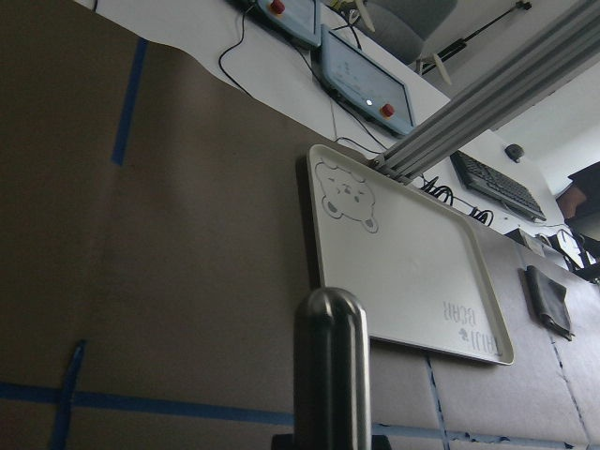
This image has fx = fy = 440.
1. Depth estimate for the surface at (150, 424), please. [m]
0.307
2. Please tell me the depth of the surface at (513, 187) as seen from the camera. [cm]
137.7
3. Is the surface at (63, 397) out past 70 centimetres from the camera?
No
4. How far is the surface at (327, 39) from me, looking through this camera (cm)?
101.7
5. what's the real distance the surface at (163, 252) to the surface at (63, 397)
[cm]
13.5
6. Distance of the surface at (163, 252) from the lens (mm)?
377
